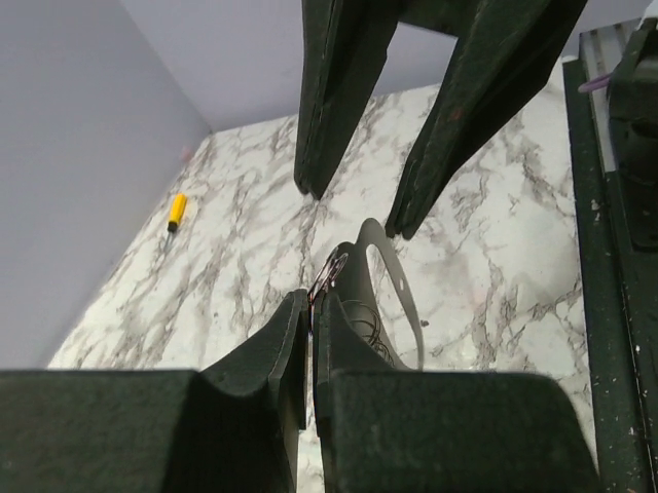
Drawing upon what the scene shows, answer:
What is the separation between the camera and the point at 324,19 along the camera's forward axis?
0.354 ft

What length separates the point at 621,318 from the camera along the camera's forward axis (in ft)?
1.12

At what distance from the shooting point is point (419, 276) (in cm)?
44.1

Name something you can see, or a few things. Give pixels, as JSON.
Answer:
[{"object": "keys", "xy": [362, 320]}, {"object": "keyring", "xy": [329, 272]}]

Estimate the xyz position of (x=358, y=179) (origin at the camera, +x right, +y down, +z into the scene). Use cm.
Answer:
(3.8, -10.6, 59.4)

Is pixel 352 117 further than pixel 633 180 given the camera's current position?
No

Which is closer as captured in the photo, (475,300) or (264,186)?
(475,300)

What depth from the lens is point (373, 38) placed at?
134 millimetres

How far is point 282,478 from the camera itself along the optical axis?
0.242 ft

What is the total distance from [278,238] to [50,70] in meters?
0.46

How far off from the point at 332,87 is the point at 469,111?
0.04m

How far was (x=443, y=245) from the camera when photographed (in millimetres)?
455

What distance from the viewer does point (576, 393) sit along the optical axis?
12.31 inches

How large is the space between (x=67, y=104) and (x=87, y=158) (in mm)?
89

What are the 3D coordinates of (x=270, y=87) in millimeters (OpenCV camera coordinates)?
(-124, -329, 807)

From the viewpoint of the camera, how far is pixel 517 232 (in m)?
0.43

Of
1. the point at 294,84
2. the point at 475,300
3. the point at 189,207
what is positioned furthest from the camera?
the point at 294,84

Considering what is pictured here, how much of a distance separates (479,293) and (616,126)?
25.8 cm
